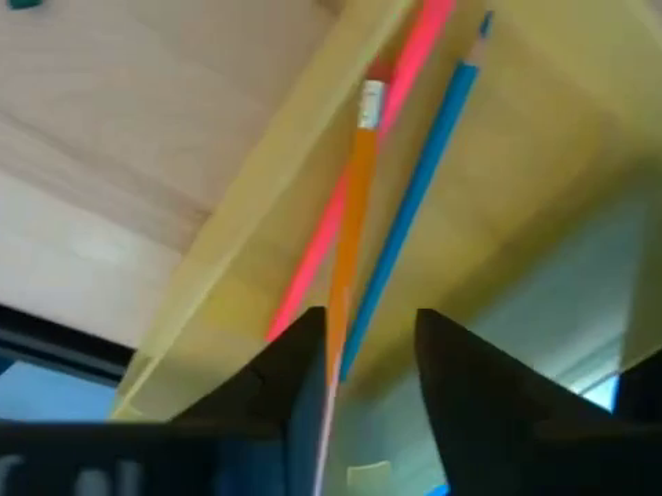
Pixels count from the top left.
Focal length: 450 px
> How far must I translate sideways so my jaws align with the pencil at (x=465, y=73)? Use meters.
Right: 0.031 meters
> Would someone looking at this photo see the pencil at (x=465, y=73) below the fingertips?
No
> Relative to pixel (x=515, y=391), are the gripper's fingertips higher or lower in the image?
Higher
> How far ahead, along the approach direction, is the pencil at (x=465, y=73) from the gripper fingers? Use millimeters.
Around 56 millimeters
